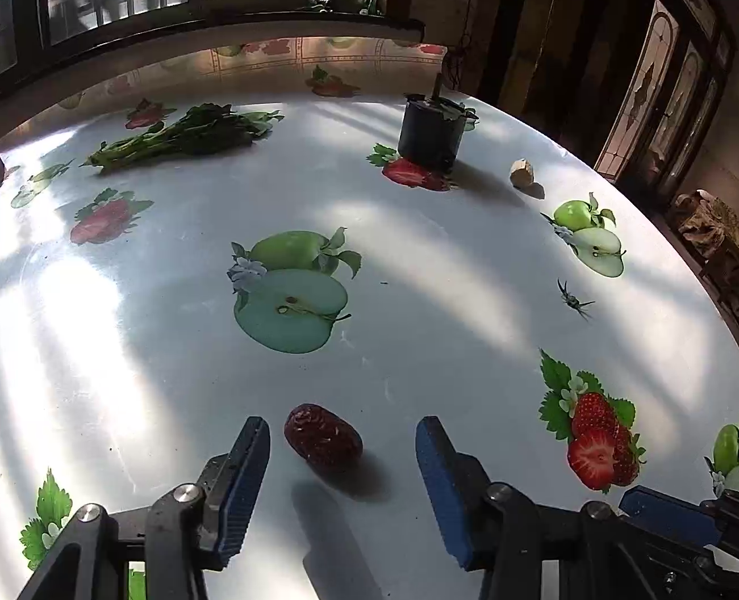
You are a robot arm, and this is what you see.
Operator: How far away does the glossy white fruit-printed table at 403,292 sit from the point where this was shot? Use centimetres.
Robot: 19.6 cm.
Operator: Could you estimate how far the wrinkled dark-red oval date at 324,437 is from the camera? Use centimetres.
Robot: 12.1 cm.
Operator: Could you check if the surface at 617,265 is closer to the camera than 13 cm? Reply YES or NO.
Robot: NO.
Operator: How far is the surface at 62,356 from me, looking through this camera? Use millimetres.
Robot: 133 mm.
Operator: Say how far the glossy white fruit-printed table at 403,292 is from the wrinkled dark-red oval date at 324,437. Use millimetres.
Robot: 99 mm.
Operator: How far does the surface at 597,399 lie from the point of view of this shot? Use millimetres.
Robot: 166 mm.
